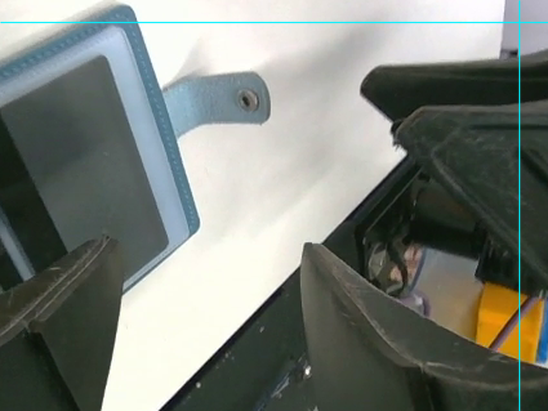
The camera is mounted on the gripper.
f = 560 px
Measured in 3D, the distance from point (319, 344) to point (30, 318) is 58 mm.
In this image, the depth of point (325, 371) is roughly 111 mm.
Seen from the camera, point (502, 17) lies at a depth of 615 mm.
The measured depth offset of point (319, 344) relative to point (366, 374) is 39 mm.
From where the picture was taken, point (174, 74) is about 228 mm away.
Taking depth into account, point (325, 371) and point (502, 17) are 603 mm apart.
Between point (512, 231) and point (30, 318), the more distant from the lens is point (512, 231).
